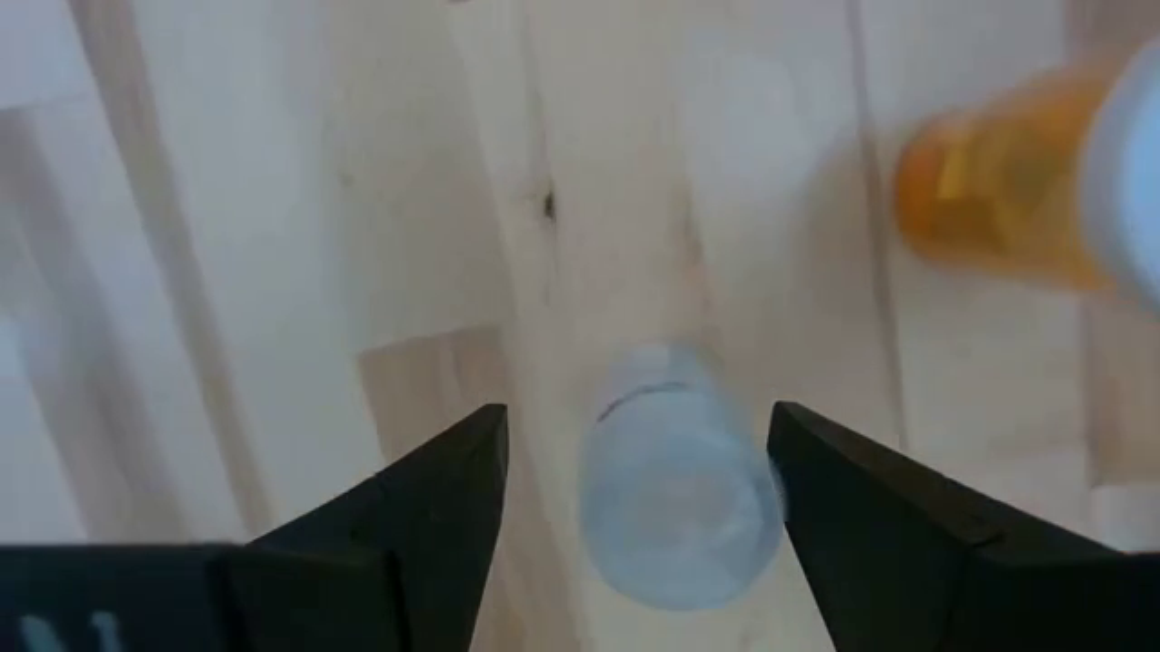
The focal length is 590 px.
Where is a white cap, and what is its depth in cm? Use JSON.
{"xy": [1121, 153], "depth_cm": 7.4}
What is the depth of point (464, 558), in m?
0.081
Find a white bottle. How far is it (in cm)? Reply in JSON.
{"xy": [678, 486], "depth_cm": 9.5}
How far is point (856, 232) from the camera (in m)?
0.141
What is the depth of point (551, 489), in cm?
15.6
